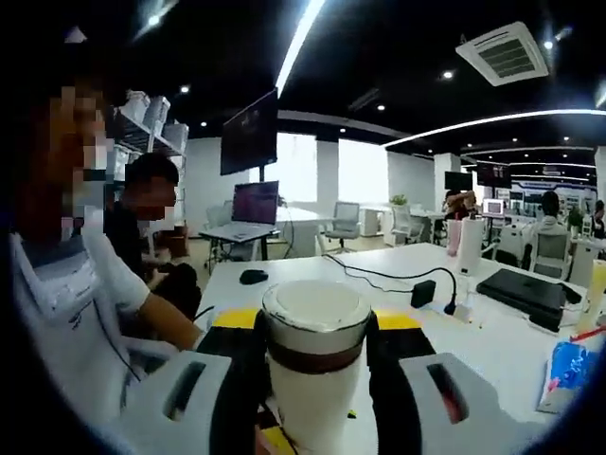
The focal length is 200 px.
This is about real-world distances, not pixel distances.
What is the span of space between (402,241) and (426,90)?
277.1 centimetres

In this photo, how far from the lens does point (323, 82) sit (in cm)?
276.0

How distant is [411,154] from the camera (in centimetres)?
568.3

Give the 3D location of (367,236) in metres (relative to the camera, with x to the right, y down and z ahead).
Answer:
(1.307, 0.407, 4.759)

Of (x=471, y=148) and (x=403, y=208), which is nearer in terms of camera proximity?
(x=403, y=208)

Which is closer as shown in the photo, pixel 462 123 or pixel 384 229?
pixel 462 123

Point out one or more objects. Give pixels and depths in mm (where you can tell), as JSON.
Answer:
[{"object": "mouse", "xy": [253, 277], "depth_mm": 611}, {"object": "black adapter", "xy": [422, 292], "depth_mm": 434}, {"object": "seated person", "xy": [126, 232]}, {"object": "white cup lid", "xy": [316, 313]}, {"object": "laptop", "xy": [525, 289]}]

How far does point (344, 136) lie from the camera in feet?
16.885

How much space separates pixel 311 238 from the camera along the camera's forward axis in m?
3.055

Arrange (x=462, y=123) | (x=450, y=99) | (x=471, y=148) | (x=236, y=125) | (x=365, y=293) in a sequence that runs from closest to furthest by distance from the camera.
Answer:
(x=365, y=293) < (x=236, y=125) < (x=450, y=99) < (x=462, y=123) < (x=471, y=148)

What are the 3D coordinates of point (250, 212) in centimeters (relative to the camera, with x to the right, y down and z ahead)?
(-34.8, -3.8, 104.9)

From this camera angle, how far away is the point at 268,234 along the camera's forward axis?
0.917 meters

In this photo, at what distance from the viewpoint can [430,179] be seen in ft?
19.226

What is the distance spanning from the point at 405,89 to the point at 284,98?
2.250 metres

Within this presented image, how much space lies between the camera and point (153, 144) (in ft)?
6.152

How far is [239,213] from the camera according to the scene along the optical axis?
1102mm

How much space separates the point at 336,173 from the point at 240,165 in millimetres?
4378

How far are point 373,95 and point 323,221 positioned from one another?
249.3 cm
